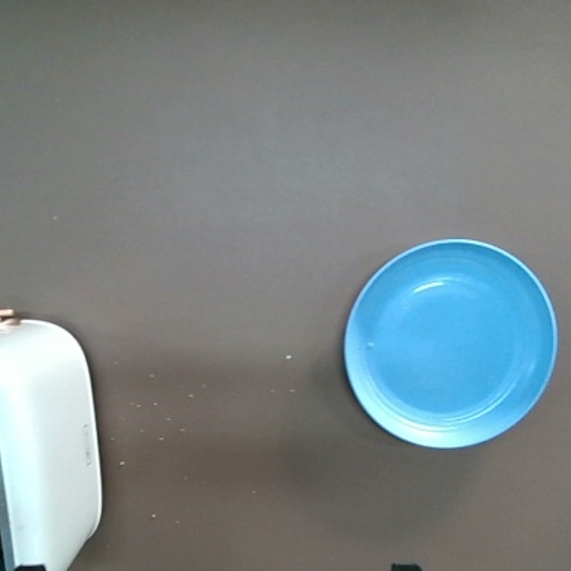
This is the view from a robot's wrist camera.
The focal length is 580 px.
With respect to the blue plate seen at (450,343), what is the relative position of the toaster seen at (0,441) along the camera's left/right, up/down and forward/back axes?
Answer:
37.0 cm left; 7.4 cm down; 14.8 cm back.
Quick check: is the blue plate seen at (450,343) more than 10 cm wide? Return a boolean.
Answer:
True
